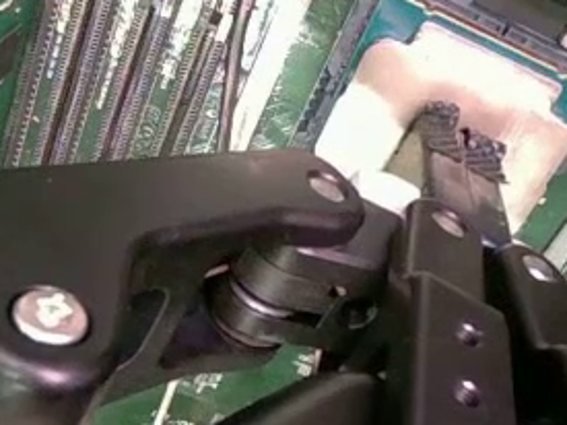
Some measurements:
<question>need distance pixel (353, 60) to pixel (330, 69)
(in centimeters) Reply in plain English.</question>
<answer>The actual distance between pixel (353, 60) and pixel (330, 69) is close to 0.7 cm.</answer>
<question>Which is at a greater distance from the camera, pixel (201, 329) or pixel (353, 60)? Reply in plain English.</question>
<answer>Ranking pixel (201, 329) and pixel (353, 60) by depth, the farther comes out as pixel (353, 60).</answer>
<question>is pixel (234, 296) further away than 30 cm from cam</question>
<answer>no</answer>
